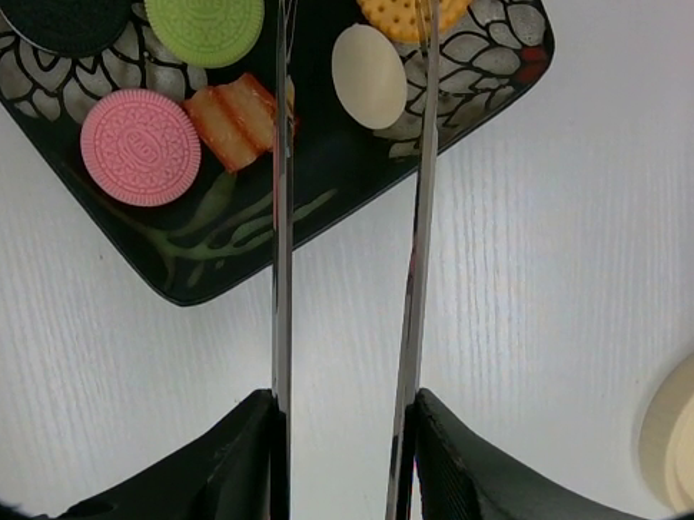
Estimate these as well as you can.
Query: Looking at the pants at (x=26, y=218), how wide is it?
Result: I'd need a view that shows the pants, and this one doesn't.
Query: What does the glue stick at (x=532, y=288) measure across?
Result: I don't see the glue stick anywhere in the frame.
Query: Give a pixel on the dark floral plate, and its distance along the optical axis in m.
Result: (x=193, y=251), 0.227 meters
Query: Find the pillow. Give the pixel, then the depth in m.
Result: I don't see a pillow.
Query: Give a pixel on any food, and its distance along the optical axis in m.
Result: (x=139, y=146), 0.213 meters
